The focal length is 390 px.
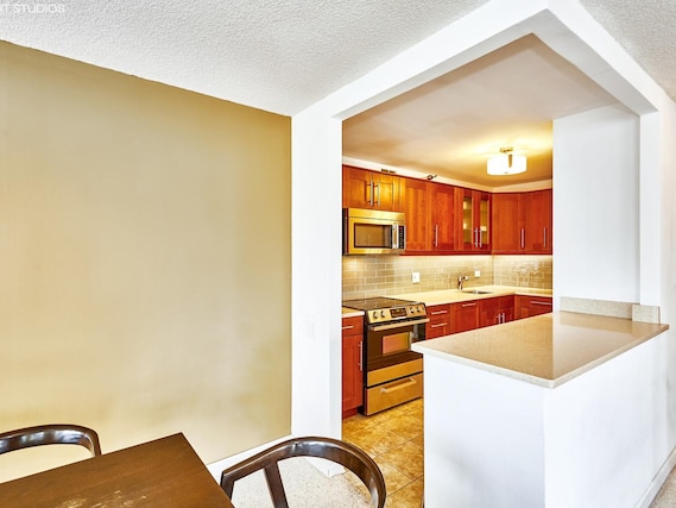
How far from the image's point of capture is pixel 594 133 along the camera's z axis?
271 centimetres

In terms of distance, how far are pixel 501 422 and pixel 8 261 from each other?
2316mm

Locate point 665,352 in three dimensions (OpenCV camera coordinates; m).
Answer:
(2.02, 0.61, 2.35)

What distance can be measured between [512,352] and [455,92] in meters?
1.61

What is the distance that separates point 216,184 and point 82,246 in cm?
80

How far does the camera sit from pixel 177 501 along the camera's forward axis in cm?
109

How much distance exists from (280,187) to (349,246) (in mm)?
1155

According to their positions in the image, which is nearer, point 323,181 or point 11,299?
point 11,299

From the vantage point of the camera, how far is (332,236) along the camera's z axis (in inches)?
98.1

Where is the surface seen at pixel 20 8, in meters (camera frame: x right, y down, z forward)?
(-1.29, -0.99, 1.63)

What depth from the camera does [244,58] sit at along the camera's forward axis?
198 centimetres

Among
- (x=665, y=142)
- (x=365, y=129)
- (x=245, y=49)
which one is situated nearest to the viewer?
(x=245, y=49)

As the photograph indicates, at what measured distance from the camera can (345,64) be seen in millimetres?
2037

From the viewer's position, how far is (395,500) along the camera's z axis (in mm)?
2220

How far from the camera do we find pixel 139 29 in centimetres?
173

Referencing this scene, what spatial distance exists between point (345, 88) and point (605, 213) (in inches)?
77.8

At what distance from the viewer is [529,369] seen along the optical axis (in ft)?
4.84

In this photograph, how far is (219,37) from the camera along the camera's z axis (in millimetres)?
1786

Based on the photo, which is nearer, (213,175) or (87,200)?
(87,200)

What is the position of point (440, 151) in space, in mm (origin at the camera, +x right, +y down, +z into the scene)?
(978, -975, 3711)

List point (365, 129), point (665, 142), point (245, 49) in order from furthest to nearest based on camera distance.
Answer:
1. point (365, 129)
2. point (665, 142)
3. point (245, 49)

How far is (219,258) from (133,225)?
0.51 metres

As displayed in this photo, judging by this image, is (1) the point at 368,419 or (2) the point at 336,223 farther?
(1) the point at 368,419
